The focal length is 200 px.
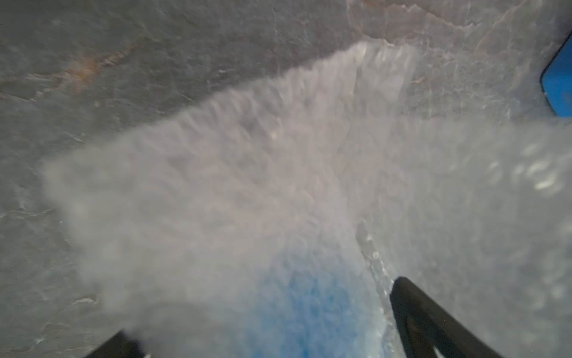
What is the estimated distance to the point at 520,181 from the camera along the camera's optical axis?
0.193 meters

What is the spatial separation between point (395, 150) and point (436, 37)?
0.250 feet

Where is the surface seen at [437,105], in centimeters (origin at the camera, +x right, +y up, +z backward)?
(11.5, 5.1, -15.3)

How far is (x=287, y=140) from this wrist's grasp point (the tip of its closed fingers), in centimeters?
8.5

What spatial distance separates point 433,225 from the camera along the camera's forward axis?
0.185 meters

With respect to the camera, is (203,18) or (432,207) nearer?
(203,18)

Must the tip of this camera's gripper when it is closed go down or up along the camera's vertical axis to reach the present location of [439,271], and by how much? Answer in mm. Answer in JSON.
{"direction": "down", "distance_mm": 40}

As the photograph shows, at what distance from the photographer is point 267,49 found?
0.395 ft

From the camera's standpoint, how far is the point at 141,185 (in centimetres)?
12.7

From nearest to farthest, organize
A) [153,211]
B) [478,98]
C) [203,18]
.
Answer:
[203,18] < [153,211] < [478,98]

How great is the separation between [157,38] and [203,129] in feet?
0.162

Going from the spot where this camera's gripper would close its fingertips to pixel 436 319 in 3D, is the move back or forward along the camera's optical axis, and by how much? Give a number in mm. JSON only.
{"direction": "back", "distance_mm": 27}

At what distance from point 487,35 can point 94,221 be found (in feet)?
0.974

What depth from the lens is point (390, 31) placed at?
0.132 m

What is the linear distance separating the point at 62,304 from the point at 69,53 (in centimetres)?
15.1

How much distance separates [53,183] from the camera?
0.117 m

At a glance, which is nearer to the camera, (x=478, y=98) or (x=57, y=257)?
(x=57, y=257)

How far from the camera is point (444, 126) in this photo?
160 mm

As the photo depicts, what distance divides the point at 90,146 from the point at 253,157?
9.4cm

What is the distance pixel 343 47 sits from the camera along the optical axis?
0.129 meters

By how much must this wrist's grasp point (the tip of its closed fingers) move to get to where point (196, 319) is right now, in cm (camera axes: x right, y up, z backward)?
(-7.3, -5.6, -6.3)

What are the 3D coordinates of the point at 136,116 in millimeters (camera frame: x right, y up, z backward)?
(-88, 33, -116)

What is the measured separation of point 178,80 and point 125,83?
0.090 ft

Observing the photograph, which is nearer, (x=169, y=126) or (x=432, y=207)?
(x=169, y=126)

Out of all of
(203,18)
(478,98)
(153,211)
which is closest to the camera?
(203,18)

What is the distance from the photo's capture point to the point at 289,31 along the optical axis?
0.120m

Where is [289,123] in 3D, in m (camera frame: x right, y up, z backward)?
(0.001, 0.033, -0.135)
